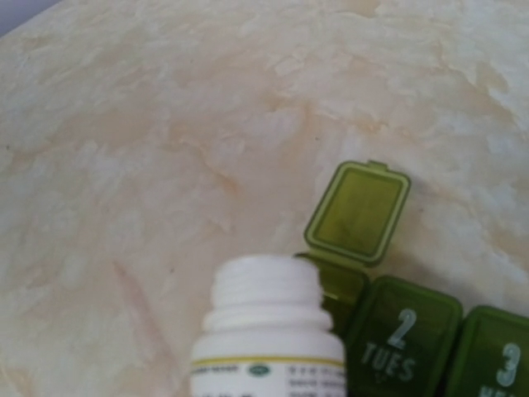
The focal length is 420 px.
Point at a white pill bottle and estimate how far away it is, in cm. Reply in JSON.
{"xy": [267, 345], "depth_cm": 7.6}
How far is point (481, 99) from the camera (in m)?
0.192
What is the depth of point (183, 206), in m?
0.195
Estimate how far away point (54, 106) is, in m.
0.289
